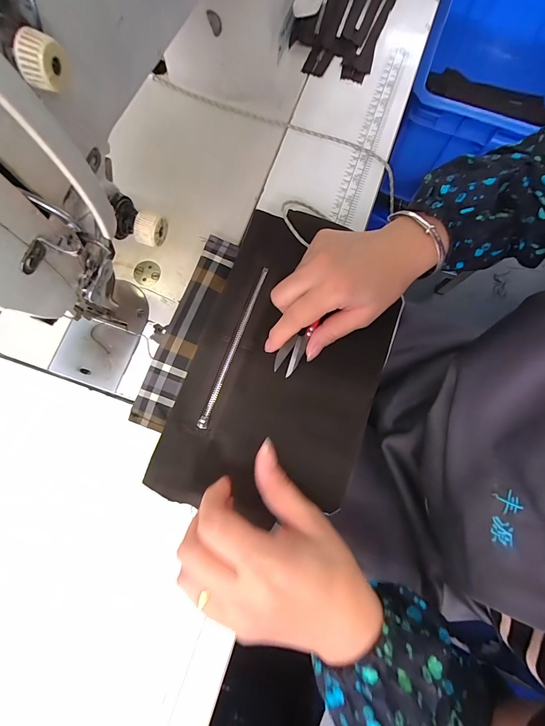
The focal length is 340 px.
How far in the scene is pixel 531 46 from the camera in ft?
2.548

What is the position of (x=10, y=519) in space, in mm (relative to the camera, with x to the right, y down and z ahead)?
(-304, 181, 390)

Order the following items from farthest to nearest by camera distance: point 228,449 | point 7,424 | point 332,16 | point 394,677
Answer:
point 7,424
point 332,16
point 228,449
point 394,677

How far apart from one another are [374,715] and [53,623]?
1.134 feet

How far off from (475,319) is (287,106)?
41.1 centimetres

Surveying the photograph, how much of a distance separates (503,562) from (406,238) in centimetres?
25.1

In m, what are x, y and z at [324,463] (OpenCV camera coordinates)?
(0.046, 0.087, 0.293)

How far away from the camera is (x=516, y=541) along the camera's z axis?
0.233 meters

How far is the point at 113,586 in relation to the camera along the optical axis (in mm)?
419

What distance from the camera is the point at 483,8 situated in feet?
2.109

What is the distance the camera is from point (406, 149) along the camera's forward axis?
534 millimetres

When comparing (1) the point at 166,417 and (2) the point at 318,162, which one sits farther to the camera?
(2) the point at 318,162

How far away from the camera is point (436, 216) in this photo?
0.278m

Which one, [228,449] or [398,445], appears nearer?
[228,449]

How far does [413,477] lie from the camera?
0.397m

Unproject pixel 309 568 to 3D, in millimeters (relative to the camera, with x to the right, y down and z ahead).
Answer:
(22, 122, 200)

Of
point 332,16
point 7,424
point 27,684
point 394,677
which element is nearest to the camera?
point 394,677

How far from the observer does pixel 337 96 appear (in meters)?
0.364

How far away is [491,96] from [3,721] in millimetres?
1163

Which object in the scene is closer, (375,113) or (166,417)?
(166,417)

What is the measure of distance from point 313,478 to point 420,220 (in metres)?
0.235

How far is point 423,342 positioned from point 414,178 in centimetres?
31.0

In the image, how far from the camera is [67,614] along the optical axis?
1.237 ft
